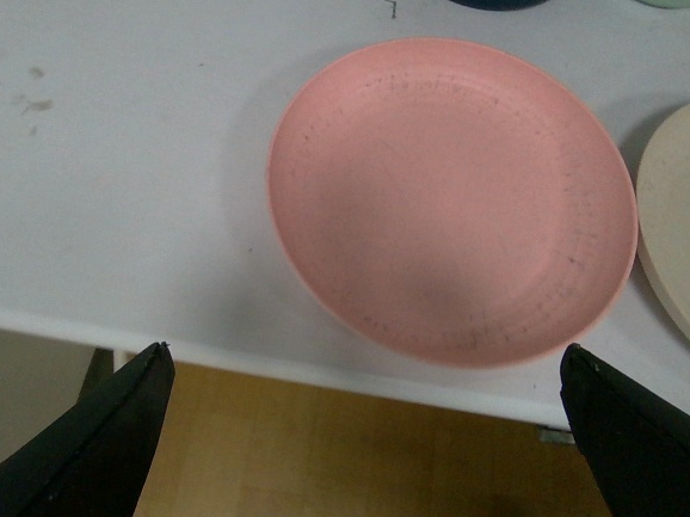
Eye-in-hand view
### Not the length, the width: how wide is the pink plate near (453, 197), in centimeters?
I'd say 21.8 centimeters.

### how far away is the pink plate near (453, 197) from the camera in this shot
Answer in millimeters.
It's about 310 millimeters away.

